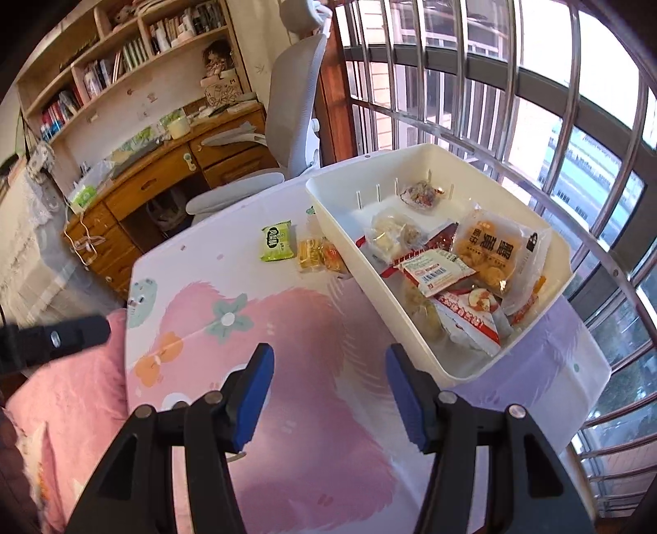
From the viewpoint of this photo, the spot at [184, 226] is 1.35 m away.
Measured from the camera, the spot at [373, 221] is 0.31 m away.
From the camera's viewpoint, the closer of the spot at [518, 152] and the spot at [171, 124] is the spot at [518, 152].
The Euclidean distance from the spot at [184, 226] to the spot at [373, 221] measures 1.44 m.
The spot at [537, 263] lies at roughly 0.19 m from the camera.
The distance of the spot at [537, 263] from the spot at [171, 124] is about 1.23 m.
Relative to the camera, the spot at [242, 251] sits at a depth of 0.40 m.
